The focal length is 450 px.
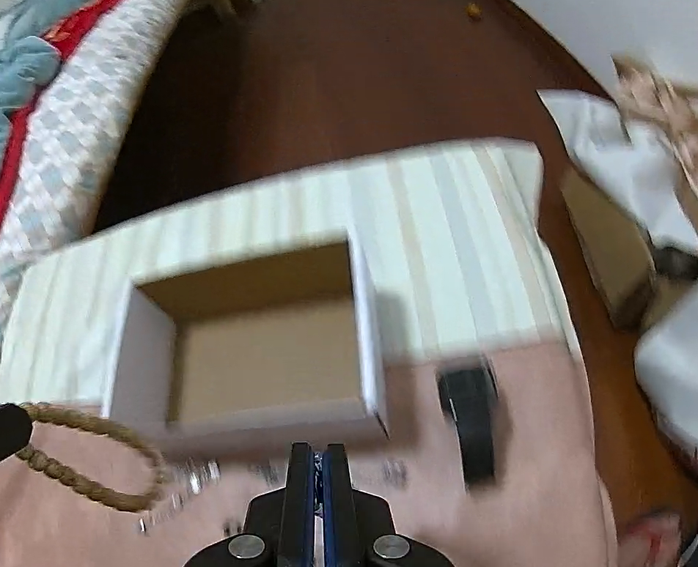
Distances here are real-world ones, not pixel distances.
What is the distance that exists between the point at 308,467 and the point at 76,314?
0.39m

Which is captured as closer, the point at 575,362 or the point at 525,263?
the point at 575,362

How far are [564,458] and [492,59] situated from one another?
1252mm

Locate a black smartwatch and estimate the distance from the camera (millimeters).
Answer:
[474, 428], 226 millimeters

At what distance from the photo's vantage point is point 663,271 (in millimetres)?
539

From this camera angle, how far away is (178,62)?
162.9 centimetres

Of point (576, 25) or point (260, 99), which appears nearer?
point (576, 25)

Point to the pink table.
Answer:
(526, 480)

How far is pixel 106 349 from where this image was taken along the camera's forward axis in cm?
35.9

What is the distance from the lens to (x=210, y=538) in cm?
25.6

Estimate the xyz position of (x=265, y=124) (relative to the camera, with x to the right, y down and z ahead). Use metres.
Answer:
(-0.225, -0.453, 1.206)

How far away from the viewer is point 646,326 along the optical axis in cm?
57.7

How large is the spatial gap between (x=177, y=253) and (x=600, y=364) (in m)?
0.66

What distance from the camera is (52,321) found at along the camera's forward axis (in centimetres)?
39.9

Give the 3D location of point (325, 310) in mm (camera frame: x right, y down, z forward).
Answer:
(-17, 20, 330)

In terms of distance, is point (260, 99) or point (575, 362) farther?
point (260, 99)

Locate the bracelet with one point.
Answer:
(93,454)

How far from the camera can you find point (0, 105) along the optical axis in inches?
22.92

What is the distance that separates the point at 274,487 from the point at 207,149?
44.26 inches

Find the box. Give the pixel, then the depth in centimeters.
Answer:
(262,347), 32.6 centimeters

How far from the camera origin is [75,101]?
0.65 meters
